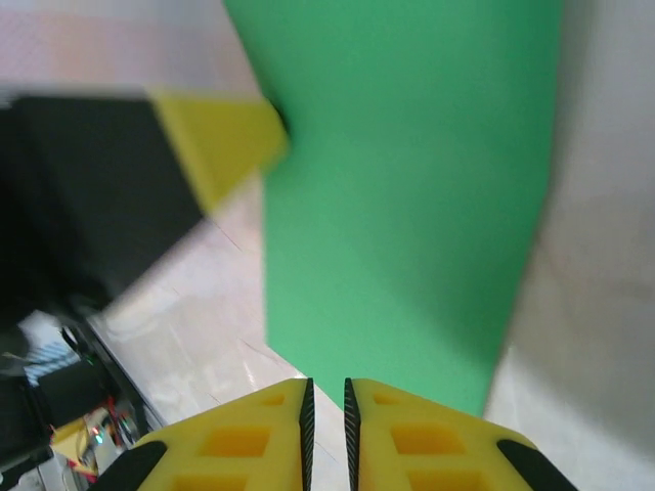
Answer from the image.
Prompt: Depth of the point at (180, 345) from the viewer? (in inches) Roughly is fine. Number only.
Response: 10

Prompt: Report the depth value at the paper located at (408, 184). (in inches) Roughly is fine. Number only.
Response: 4

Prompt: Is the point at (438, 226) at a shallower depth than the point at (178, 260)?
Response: Yes.

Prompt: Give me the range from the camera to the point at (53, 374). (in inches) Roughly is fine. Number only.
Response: 16

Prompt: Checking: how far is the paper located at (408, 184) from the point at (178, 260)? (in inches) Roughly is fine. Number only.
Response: 6

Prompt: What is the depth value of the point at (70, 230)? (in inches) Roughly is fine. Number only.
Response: 4

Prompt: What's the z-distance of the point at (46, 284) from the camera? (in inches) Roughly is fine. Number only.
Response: 4

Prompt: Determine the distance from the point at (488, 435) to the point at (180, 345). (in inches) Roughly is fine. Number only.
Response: 9

